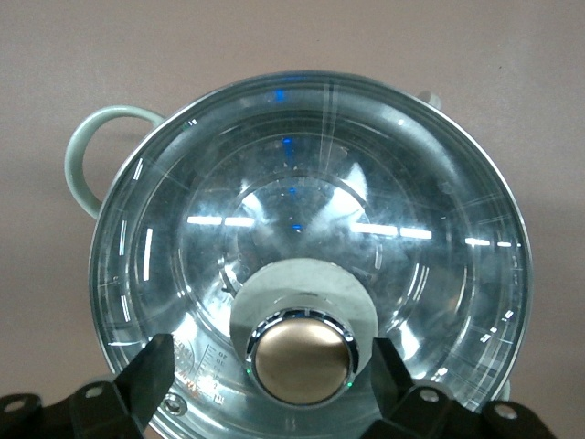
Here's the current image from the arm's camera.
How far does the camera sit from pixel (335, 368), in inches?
About 5.8 in.

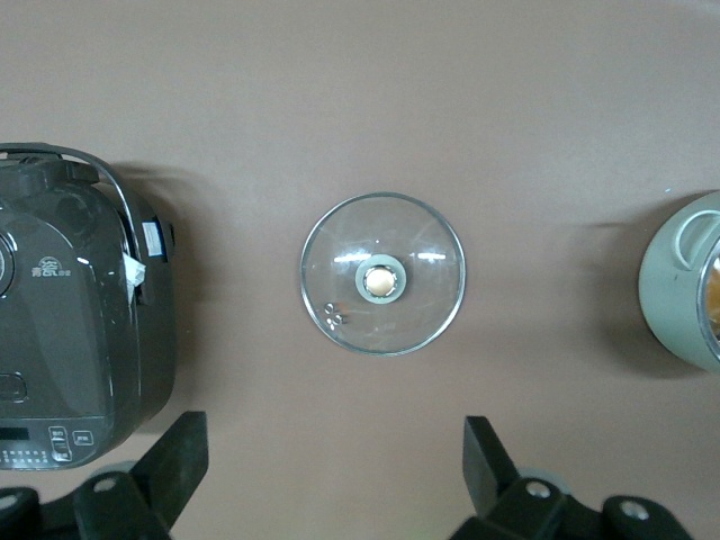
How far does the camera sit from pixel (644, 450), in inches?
About 25.5 in.

